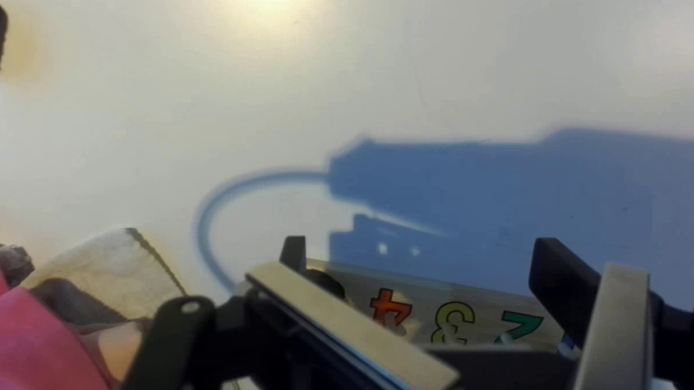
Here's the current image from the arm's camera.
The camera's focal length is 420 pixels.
From where this photo was taken, how far away is point [156, 366] (millimeters)? Use a full sentence. Answer: In this image, the depth of point [156, 366] is roughly 81 mm.
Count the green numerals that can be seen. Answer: one
is point [521, 296] further away than 200 mm from cam Answer: yes
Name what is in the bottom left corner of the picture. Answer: pink cloth
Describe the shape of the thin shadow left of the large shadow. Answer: a curved arc
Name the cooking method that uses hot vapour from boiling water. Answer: steaming
Is the camera more than 100 mm away from the board seen at [424, 293]? Answer: yes
Point [120, 169] is less than 500 mm from camera, true? Answer: yes
